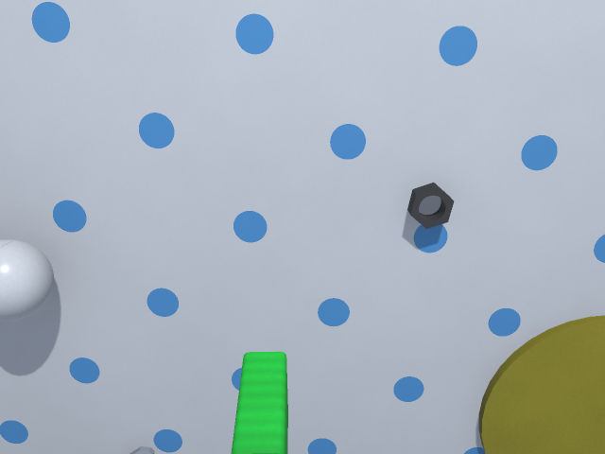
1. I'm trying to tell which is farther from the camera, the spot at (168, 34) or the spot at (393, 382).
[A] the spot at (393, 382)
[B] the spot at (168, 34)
A
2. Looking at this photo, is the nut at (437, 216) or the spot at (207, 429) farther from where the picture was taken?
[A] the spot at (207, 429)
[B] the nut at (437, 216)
A
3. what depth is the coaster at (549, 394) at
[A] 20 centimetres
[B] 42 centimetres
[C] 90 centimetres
A
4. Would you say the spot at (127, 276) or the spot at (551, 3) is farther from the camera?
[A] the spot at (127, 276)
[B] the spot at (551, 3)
A
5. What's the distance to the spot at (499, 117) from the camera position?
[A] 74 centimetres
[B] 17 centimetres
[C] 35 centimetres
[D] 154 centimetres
B
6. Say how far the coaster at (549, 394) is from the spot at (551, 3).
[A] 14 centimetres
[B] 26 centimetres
A
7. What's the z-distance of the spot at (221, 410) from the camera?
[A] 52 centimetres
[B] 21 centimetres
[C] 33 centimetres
B
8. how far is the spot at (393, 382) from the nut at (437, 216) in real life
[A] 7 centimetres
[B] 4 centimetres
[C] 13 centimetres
A
